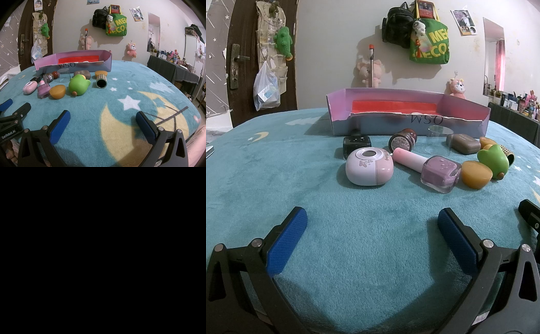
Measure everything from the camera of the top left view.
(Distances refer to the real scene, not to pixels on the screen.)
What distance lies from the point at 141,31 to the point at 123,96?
1.473 metres

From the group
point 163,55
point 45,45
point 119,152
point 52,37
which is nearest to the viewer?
point 119,152

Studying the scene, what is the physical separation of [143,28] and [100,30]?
0.787 metres

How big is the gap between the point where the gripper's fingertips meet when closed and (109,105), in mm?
13

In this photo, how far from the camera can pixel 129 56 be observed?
125.8 cm

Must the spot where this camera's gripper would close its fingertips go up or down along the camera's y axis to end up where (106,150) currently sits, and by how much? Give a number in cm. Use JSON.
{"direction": "down", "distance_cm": 3.2}

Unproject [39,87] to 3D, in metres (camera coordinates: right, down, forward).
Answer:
(-0.152, -0.004, 0.141)

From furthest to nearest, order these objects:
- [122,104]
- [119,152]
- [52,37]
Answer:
1. [52,37]
2. [122,104]
3. [119,152]

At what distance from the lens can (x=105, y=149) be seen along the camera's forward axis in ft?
0.226

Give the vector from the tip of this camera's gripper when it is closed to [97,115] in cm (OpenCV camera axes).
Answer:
(-1.0, 0.4, -1.6)

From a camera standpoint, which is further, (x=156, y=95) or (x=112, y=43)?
(x=112, y=43)

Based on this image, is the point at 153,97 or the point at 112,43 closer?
the point at 153,97

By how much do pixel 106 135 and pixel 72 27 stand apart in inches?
58.99

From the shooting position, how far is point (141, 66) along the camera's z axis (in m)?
0.426

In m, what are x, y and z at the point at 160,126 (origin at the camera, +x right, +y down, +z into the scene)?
(0.089, 0.057, 0.088)

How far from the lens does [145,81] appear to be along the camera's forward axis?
0.224m

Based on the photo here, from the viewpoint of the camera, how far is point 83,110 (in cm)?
12.1

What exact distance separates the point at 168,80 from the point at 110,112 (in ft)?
3.642

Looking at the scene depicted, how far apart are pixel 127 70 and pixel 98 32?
1.118 m

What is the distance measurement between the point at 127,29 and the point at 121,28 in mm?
224

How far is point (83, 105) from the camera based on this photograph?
0.435ft

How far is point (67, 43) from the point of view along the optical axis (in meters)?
1.106

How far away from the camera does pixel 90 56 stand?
439 millimetres

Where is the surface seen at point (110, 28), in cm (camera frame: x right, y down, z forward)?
(9.6, -86.4, 87.6)

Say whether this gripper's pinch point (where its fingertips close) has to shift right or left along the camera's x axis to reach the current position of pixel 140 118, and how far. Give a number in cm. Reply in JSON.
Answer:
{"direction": "right", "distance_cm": 4.8}

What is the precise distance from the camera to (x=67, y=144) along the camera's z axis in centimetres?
6.9

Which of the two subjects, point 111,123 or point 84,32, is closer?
point 111,123
